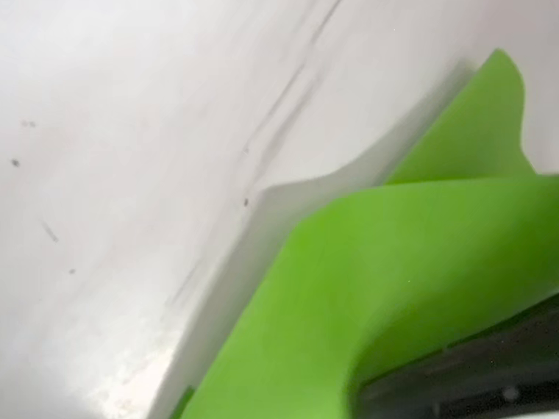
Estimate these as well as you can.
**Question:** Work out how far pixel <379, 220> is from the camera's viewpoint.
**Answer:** ~4.4 inches

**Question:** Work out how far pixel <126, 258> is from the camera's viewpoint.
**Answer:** ~3.1 inches

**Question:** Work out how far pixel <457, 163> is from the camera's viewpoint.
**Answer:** ~5.2 inches

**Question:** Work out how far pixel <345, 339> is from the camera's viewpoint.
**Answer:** ~4.5 inches

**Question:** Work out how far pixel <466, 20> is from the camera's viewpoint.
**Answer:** ~5.2 inches

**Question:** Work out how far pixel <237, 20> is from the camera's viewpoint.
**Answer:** ~3.5 inches

